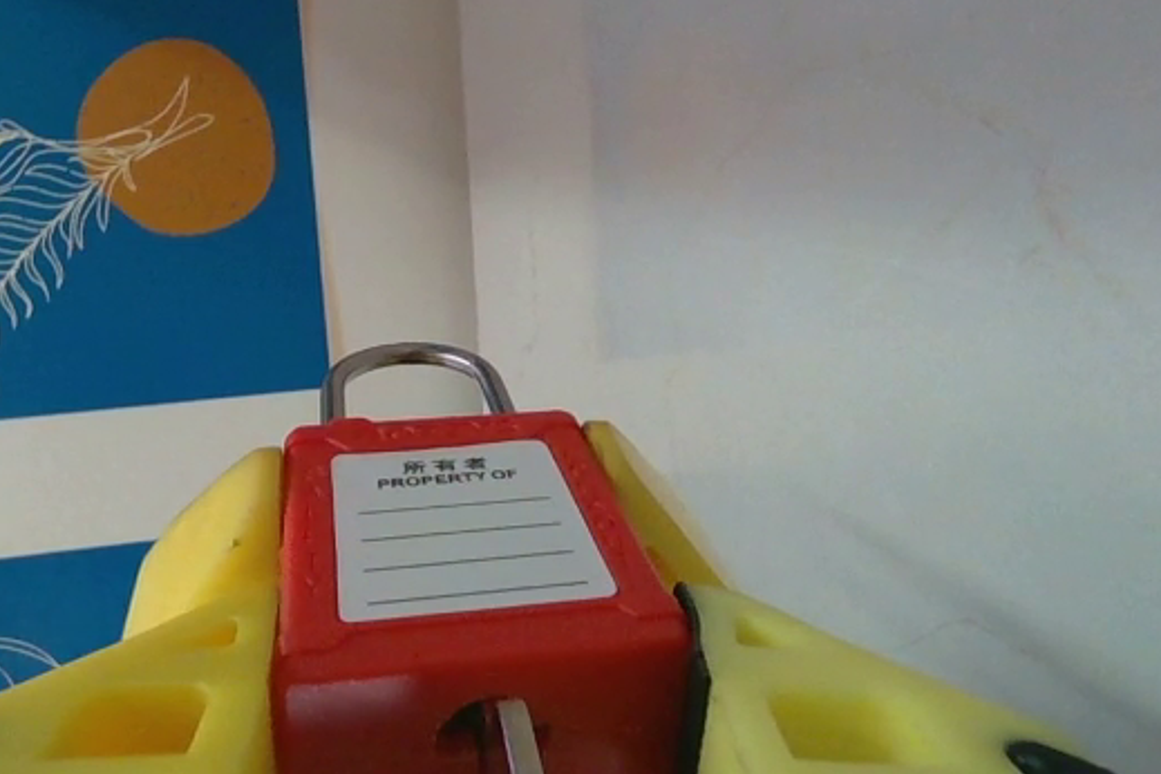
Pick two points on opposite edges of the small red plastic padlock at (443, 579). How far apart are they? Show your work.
Real size ~ 3.5 cm
Edges: (279, 599), (646, 555)
Apparent size = sqrt((646 - 279)**2 + (599 - 555)**2) = 370 px
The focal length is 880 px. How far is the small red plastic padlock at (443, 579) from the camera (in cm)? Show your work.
Depth = focal length * real size / apparent size = 880 * 3.5 / 370 = 8.3 cm
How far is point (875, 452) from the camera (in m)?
0.219
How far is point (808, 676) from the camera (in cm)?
7.2
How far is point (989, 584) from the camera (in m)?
0.184
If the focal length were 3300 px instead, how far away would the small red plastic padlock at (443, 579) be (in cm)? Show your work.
Depth = focal length * real size / apparent size = 3300 * 3.5 / 370 = 31.2 cm
